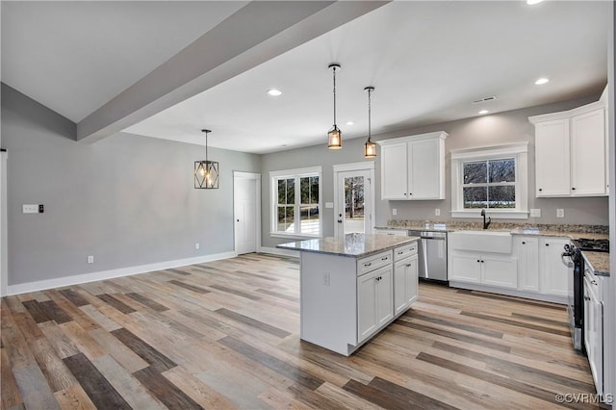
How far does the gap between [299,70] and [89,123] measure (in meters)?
3.60

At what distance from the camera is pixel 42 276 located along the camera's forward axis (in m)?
4.68

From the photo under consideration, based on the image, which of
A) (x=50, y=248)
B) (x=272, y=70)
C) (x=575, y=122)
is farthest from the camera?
(x=50, y=248)

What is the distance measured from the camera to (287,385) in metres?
2.17

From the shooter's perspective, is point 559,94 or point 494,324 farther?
point 559,94

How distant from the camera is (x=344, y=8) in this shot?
5.43 feet

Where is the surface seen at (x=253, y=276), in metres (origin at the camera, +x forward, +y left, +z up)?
(5.37, 0.96, -1.27)

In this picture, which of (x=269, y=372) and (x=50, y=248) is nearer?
(x=269, y=372)

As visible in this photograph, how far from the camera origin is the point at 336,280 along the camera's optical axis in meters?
2.65

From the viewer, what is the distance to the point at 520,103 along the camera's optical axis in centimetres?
425

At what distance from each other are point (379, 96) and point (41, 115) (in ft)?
16.8

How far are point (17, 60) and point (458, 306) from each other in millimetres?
5998

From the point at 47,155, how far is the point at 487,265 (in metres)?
6.83

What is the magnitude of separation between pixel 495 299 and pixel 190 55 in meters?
4.56

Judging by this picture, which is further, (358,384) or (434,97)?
(434,97)

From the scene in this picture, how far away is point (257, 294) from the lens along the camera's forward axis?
4.34 metres

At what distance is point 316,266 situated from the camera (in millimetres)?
2795

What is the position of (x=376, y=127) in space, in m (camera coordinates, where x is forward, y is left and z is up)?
(5.53, -1.26, 1.41)

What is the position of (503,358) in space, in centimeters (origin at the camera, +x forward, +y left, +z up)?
(252, -163, -128)

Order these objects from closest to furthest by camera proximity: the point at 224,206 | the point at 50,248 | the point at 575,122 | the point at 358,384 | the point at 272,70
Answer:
1. the point at 358,384
2. the point at 272,70
3. the point at 575,122
4. the point at 50,248
5. the point at 224,206

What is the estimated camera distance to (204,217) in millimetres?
6863

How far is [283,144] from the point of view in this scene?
22.7 feet

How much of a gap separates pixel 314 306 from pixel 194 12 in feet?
8.58
